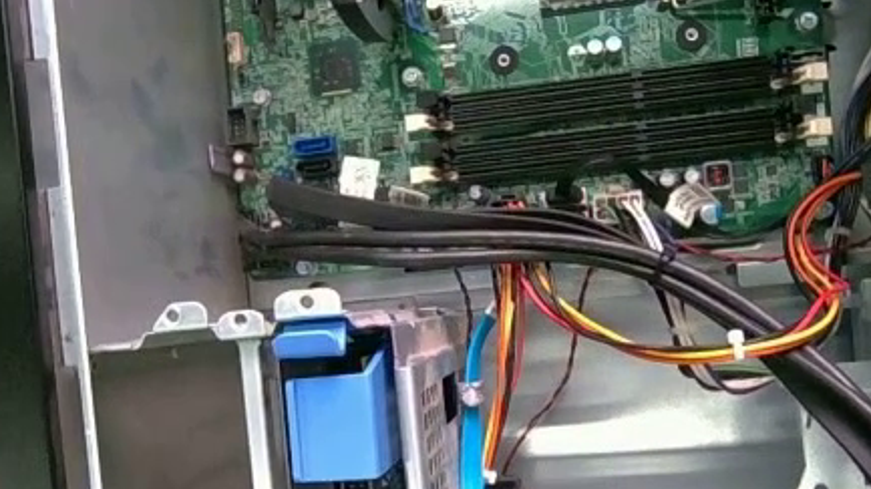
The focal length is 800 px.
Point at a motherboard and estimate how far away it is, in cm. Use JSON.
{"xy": [570, 21], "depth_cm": 32.1}
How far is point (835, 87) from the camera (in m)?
0.31
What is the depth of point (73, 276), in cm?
19.6
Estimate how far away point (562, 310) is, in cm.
26.0
